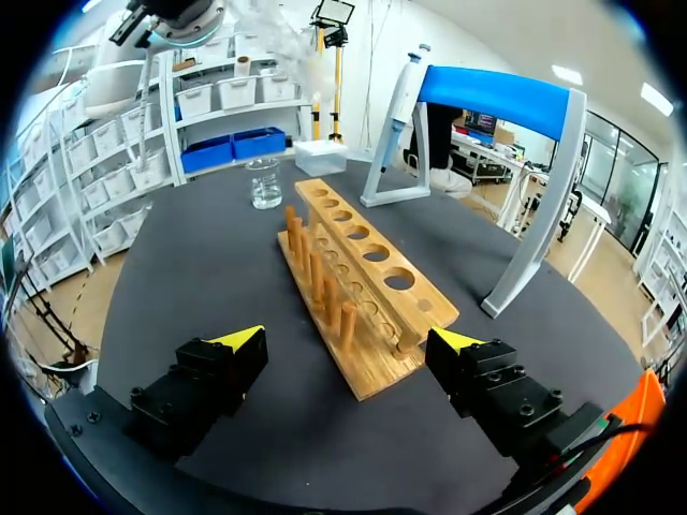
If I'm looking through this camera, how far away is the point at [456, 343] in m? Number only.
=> 0.082
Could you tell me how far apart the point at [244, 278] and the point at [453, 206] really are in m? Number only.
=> 0.413
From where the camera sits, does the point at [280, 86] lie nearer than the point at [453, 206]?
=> no
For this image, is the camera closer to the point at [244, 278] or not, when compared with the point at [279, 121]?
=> yes
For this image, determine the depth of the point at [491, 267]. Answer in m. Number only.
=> 0.285
